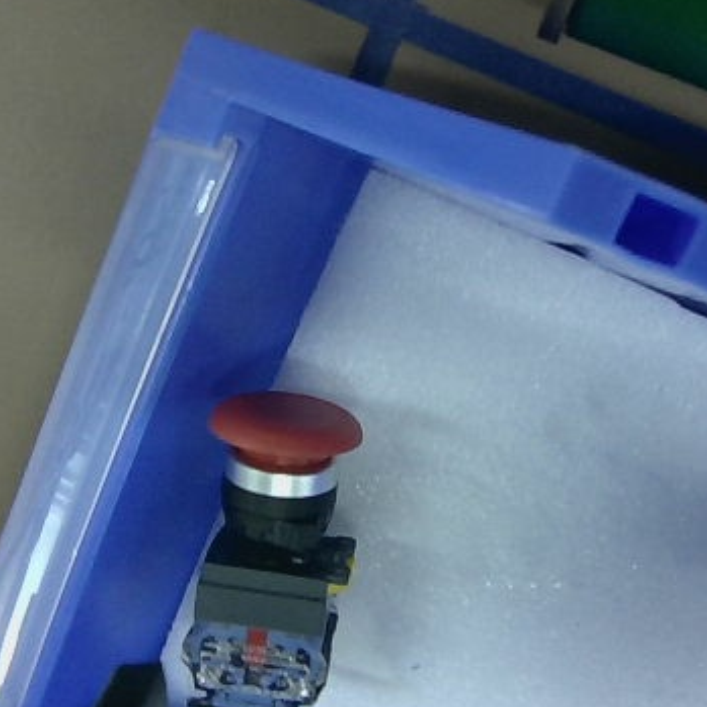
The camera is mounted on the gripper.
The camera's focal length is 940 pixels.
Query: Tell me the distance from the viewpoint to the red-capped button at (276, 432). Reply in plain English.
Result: Looks like 22.8 centimetres.
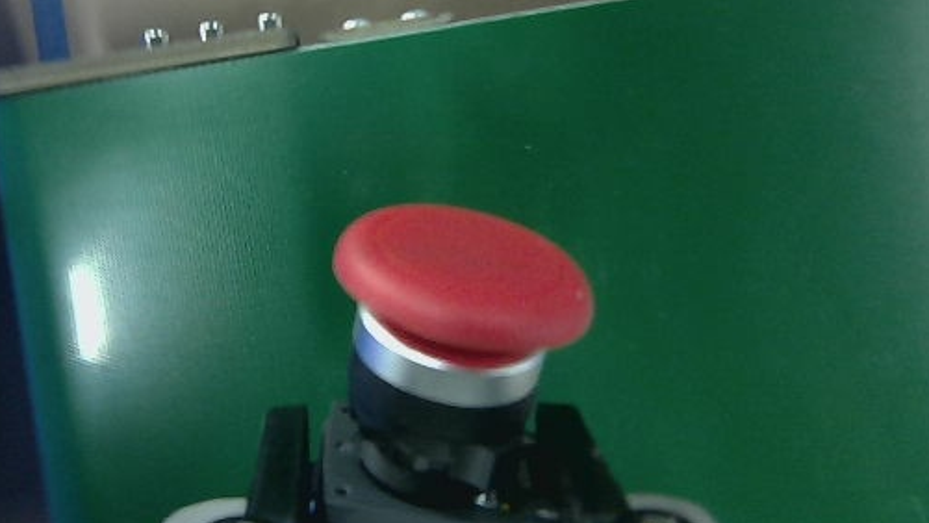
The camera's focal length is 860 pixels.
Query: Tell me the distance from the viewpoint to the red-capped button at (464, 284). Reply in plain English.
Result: Looks like 13.2 centimetres.
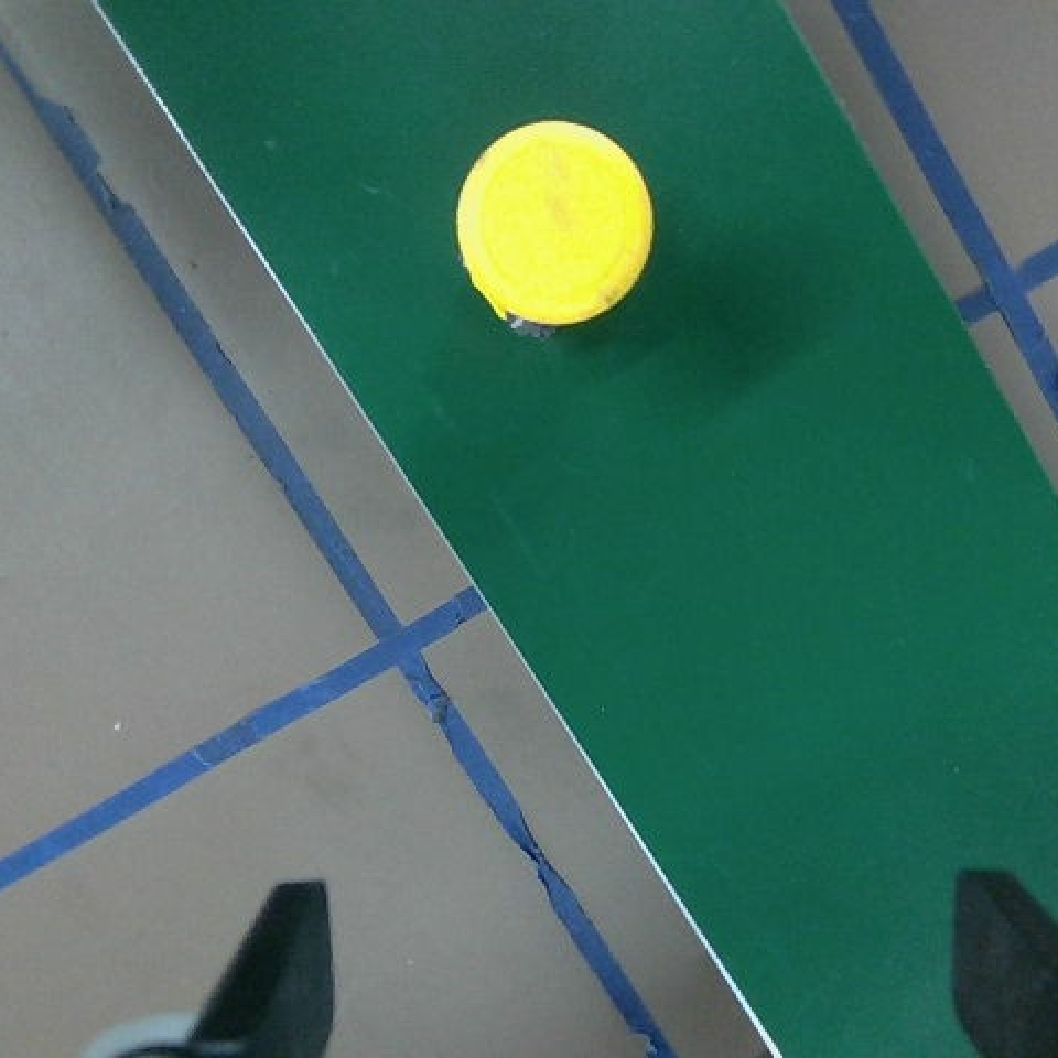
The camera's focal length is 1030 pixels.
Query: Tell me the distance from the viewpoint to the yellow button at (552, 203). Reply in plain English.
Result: Looks like 20.6 centimetres.
